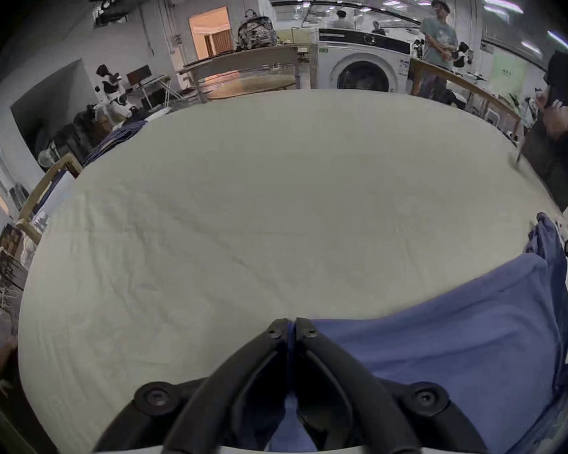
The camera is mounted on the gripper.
The spot at pixel <344, 78> has a depth from the camera of 35.6 inches.
The distance from the camera to the spot at pixel <368, 155> is 11.1 inches.
From the lens, the spot at pixel <211, 172> is about 11.2 inches away.
In the depth comparison of the spot at pixel <292, 122> and the spot at pixel <155, 278>, the closer one is the spot at pixel <155, 278>.
Measured from the camera, the spot at pixel <315, 176> is 10.1 inches away.
The 3D distance between the spot at pixel <167, 152> and the spot at pixel <292, 122> comes to 11.4 inches.
The depth of the spot at pixel <167, 152> is 14.1 inches.
Measured in 3D, the distance from the spot at pixel <368, 155> to the spot at pixel <344, 78> is 41.3 inches.
